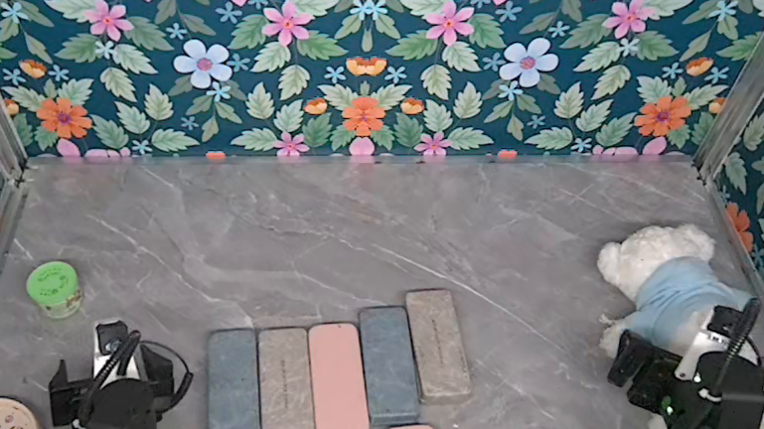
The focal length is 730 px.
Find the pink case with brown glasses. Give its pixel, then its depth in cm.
(337, 363), 95.4 cm
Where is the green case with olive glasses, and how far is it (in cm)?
(387, 362), 94.8 cm
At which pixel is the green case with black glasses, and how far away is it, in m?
(439, 357), 0.959 m
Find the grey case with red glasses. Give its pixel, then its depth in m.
(232, 388), 0.930 m
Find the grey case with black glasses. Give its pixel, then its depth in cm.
(284, 353), 96.0 cm
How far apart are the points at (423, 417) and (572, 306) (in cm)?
29.3
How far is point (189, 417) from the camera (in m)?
0.944
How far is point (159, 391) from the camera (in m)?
0.842
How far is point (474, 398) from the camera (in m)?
0.955
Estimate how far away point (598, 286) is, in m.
1.059
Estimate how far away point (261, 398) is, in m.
0.922
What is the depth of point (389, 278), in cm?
107.5
